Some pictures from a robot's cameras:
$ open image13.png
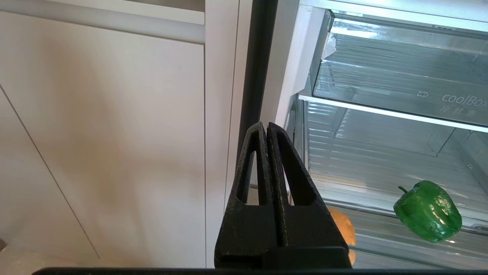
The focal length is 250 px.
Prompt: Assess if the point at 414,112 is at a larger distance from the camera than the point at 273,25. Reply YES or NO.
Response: YES

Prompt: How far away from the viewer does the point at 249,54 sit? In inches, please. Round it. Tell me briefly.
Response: It's roughly 16 in from the lens.

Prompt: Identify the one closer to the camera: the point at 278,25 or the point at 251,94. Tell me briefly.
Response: The point at 278,25 is in front.

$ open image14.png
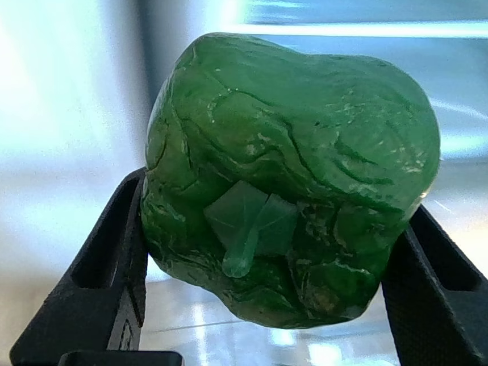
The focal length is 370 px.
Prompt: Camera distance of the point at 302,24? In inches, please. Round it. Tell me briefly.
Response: It's 13 in away.

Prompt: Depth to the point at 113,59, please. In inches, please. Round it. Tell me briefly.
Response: 12 in.

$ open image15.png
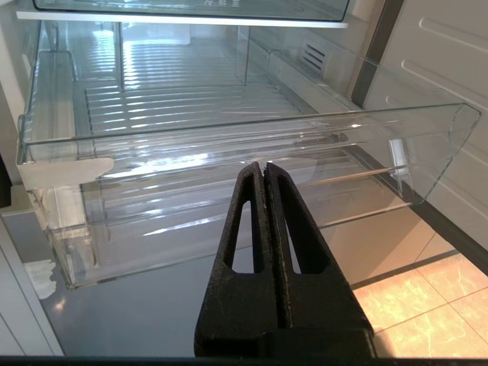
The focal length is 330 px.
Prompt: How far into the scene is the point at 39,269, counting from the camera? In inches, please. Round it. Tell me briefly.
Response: 20 in from the camera.

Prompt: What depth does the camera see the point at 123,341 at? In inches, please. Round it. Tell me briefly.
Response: That's 28 in.

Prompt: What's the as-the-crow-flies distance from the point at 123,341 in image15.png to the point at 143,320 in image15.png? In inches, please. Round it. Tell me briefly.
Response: Roughly 3 in in a straight line.

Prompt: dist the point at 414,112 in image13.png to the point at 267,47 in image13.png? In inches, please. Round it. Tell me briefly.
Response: It comes to 11 in.

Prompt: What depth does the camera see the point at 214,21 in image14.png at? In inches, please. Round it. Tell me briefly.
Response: It's 12 in away.

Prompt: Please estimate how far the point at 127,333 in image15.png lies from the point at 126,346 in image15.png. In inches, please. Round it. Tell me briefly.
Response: It's about 2 in.

